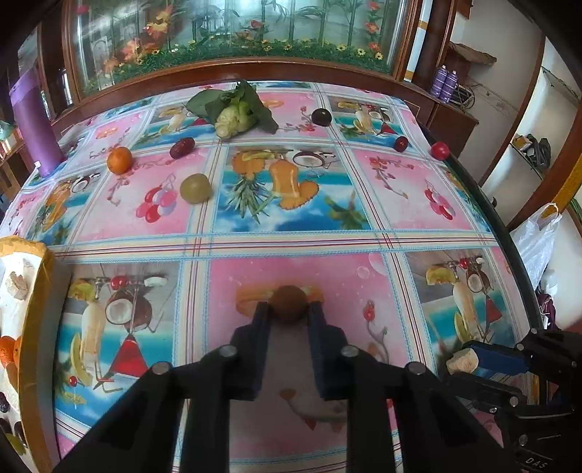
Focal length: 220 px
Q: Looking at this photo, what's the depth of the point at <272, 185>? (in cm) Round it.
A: Roughly 19 cm from the viewpoint.
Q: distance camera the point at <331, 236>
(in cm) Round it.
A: Depth: 16 cm.
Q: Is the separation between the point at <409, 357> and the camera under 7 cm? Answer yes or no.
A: no
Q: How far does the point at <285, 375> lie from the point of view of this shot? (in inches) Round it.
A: That's 4 in.
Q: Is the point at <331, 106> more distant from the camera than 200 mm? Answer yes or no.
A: yes
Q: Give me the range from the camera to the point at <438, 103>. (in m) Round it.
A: 0.78 m or so.
